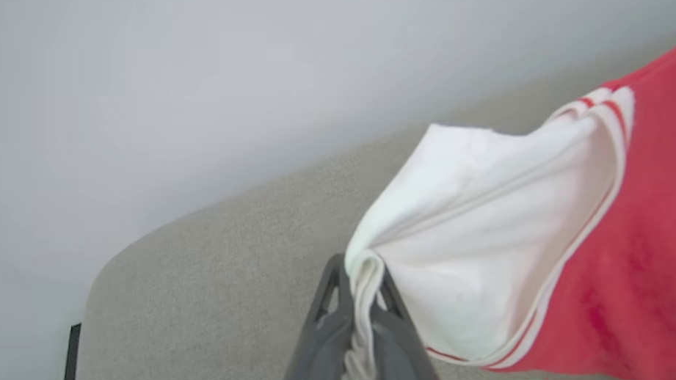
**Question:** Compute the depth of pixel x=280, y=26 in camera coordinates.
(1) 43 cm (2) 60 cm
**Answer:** (1) 43 cm

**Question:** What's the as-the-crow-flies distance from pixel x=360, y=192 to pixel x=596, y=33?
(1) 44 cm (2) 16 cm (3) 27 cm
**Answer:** (1) 44 cm

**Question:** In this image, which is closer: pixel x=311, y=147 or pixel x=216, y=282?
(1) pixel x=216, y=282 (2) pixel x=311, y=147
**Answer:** (1) pixel x=216, y=282

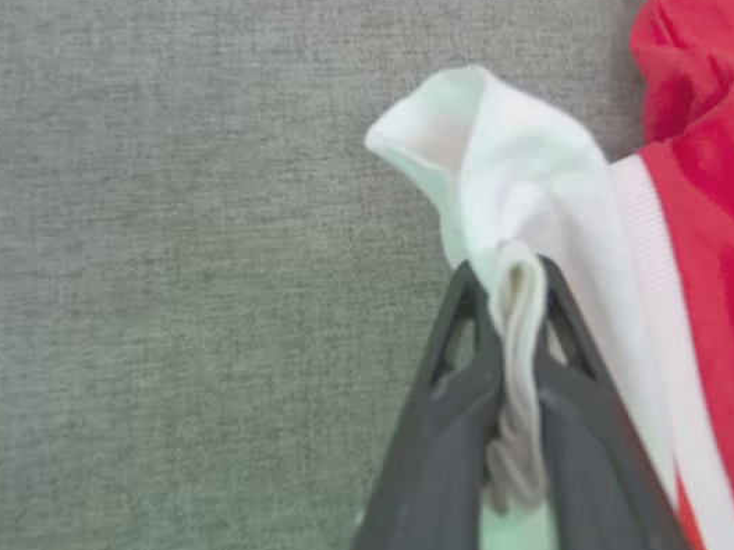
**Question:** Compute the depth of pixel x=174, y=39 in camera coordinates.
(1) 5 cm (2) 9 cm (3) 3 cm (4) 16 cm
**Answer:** (4) 16 cm

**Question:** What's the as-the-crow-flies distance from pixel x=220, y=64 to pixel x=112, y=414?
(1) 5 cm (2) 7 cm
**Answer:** (2) 7 cm

